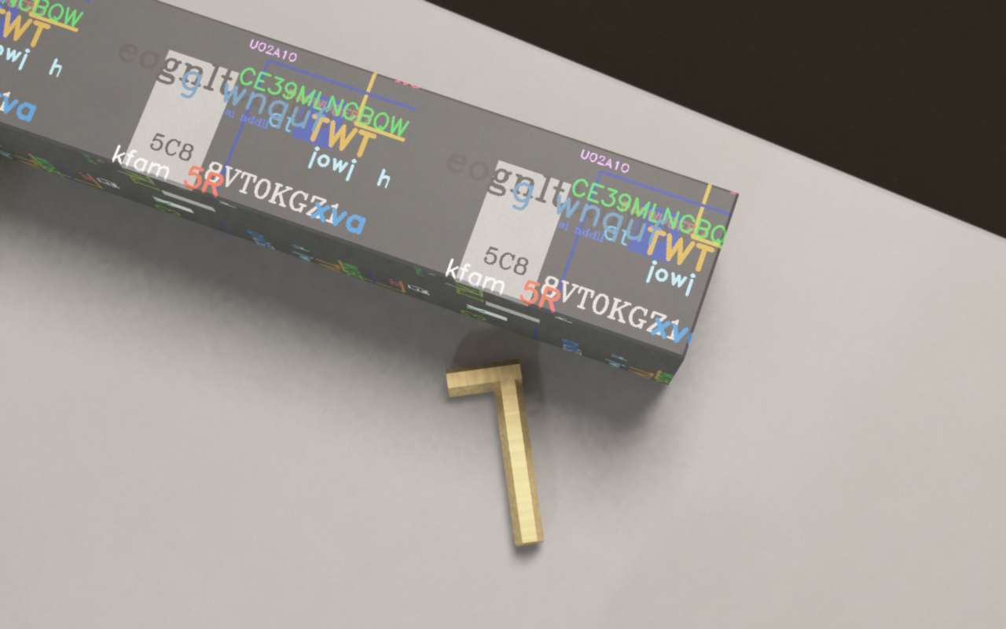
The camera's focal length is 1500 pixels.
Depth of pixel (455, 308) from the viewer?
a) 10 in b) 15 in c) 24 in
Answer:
b
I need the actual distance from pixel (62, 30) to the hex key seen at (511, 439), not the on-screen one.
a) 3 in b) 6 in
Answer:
b
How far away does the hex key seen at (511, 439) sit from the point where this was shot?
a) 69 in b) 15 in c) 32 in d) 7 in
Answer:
b
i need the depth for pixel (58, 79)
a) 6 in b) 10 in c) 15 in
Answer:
c
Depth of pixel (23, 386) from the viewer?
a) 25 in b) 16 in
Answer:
b
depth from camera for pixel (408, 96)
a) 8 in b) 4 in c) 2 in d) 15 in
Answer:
d
